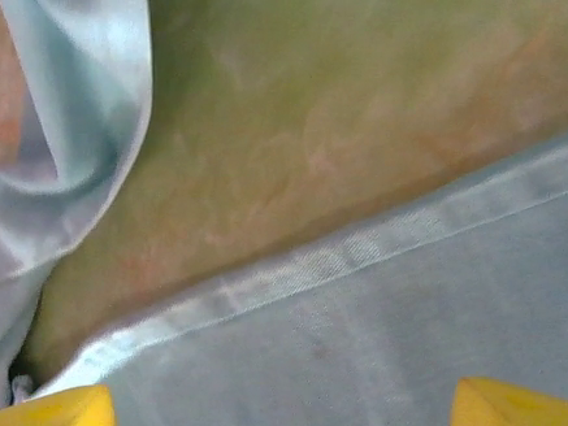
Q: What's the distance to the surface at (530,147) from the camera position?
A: around 19.7 cm
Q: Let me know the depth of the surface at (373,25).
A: around 23.0 cm
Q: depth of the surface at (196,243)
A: around 29.4 cm
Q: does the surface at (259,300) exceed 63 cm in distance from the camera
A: no
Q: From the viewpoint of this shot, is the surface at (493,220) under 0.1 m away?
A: no
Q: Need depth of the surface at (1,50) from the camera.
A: around 40.6 cm
